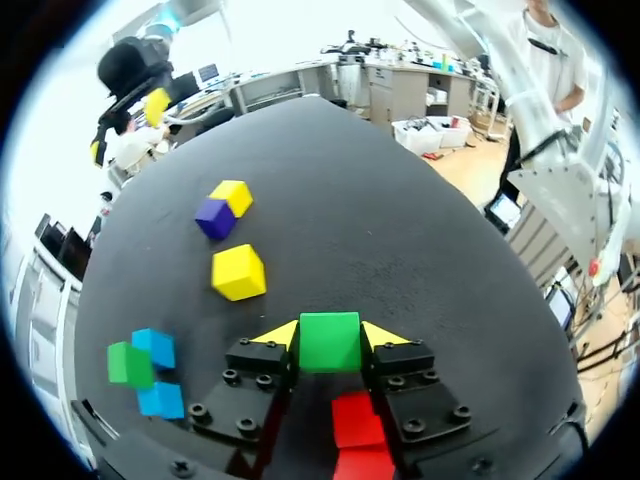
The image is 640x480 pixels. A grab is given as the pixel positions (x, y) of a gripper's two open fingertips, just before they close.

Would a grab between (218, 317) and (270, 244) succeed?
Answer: Yes

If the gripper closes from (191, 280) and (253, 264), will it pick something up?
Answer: No

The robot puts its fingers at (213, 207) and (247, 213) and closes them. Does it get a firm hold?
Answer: Yes

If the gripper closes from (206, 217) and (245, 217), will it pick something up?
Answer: Yes

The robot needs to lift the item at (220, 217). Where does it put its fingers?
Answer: [[212, 245], [255, 190]]

